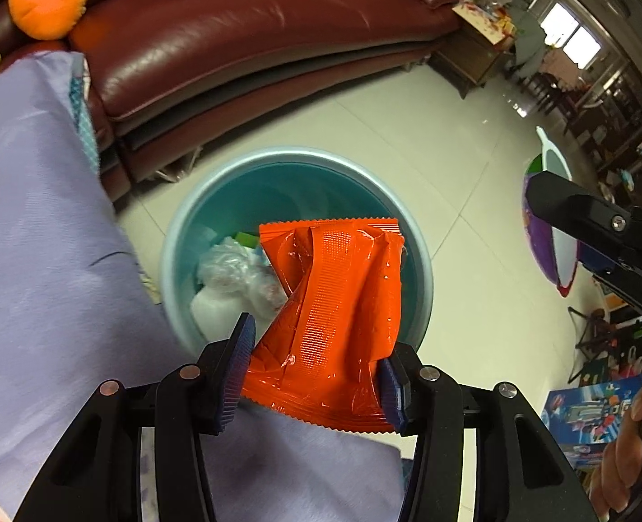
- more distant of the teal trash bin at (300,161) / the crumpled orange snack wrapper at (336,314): the teal trash bin
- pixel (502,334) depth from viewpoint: 82 centimetres
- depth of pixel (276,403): 9 centimetres
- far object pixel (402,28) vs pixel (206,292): pixel (402,28)
